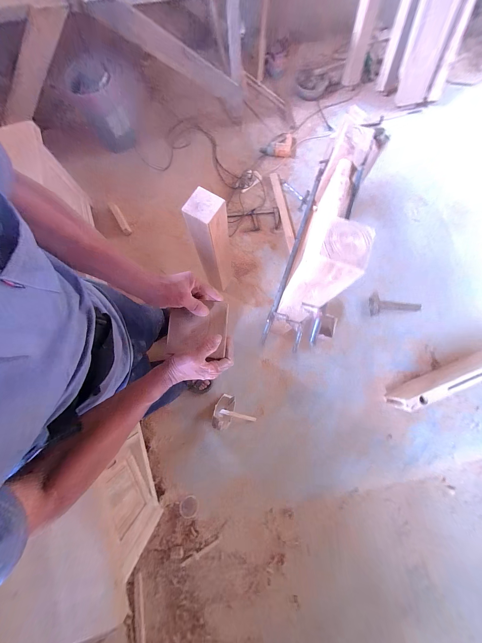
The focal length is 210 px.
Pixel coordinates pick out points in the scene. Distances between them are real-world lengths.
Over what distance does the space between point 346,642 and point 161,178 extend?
3.126 metres

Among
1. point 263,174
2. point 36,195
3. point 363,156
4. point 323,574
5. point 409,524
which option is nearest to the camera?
point 36,195

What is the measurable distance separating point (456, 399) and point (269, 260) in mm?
1413

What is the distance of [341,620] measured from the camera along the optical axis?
3.732 ft

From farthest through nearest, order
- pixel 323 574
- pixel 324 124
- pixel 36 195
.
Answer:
pixel 324 124 > pixel 323 574 > pixel 36 195

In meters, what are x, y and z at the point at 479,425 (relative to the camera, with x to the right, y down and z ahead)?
(1.394, 0.607, 1.251)

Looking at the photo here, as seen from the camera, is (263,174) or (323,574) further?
(263,174)

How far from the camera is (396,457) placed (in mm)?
1198

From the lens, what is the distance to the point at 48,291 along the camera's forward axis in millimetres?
261

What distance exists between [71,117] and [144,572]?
2.947m

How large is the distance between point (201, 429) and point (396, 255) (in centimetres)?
172.3

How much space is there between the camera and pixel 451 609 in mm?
1095

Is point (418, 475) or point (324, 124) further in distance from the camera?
point (324, 124)

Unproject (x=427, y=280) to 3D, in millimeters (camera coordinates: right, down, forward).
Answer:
(1268, -281, 1457)

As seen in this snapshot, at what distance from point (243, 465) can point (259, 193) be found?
1828 millimetres

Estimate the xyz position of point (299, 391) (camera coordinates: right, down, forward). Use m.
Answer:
(0.354, 0.424, 1.297)

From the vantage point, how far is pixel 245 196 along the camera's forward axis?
64.31 inches

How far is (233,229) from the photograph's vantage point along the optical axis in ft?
5.065

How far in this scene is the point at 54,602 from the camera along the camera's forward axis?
2.144 ft

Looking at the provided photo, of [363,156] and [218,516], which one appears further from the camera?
[218,516]

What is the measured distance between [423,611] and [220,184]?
2922mm

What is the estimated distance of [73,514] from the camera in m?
0.788

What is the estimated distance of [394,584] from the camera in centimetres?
120.6
